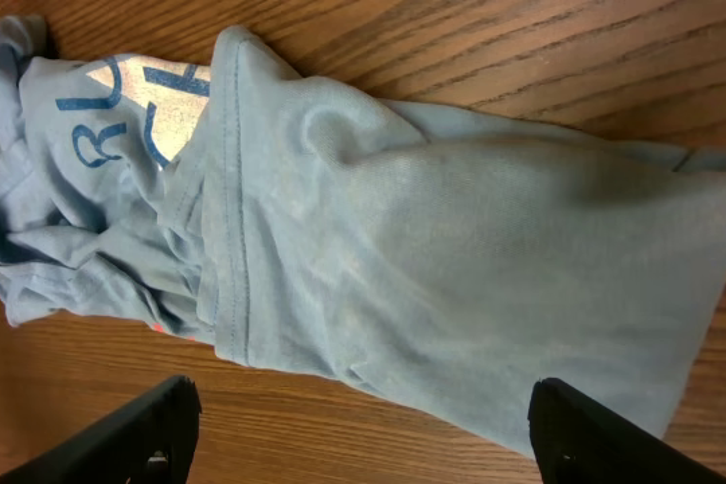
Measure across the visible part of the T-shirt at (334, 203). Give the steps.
Actual size: about 13.9 cm
Edge pixels: (292, 371), (362, 93)
Size in the image = sqrt((362 - 292)^2 + (371 - 93)^2) = 287 px
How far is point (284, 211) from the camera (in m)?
0.203
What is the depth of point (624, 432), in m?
0.067
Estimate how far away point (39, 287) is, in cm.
26.2
